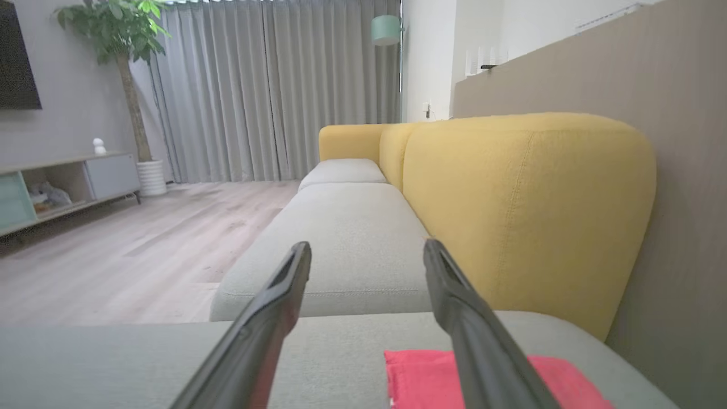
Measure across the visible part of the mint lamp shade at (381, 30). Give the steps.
True size ≈ 27.7 cm
Edges: (371, 30), (400, 30)
Size in the image = 400 − 371 = 29 px
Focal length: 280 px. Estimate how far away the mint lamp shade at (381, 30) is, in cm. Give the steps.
Depth = focal length × true size / size in the image = 280 × 27.7 / 29 = 267.4 cm
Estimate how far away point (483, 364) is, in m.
0.063
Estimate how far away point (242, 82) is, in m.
3.259
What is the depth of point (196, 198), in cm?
280.2
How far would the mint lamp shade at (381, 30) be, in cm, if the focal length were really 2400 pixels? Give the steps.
Depth = focal length × true size / size in the image = 2400 × 27.7 / 29 = 2292.4 cm
